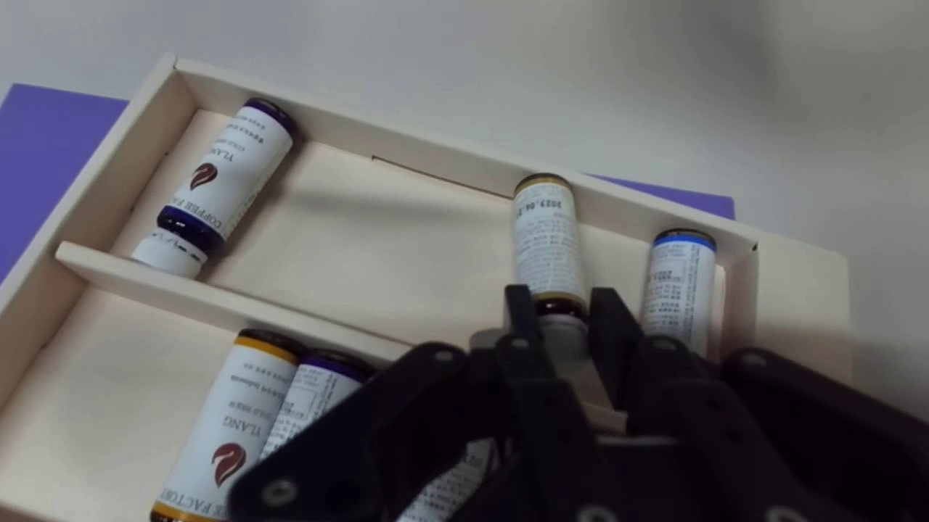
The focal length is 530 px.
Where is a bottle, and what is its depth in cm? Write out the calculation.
Location: (207, 205)
Edge pixels: (161, 269), (279, 108)
Size in pixels = sqrt((279 - 161)^2 + (269 - 108)^2) = 200 px
Real size ≈ 7.7 cm
Depth = focal length * real size / size in pixels = 530 * 7.7 / 200 = 20.4 cm
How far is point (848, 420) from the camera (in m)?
0.10
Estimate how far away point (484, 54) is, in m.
0.27
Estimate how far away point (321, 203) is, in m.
0.22
